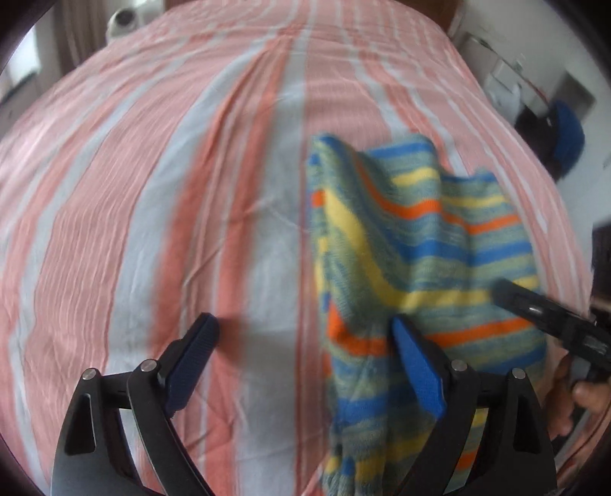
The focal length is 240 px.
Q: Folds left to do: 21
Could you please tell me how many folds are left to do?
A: 21 folds
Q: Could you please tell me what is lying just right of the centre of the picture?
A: It is a soft piece of striped fabric, possibly a folded garment or towel.
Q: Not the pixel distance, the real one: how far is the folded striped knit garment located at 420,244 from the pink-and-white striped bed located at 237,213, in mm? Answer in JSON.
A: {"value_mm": 101}
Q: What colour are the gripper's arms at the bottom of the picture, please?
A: The gripper's arms are black.
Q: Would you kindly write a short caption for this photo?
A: A gripper reaches toward a colourful striped cloth on a bed with a striped cover.
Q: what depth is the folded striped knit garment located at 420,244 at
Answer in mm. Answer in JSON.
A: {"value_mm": 121}
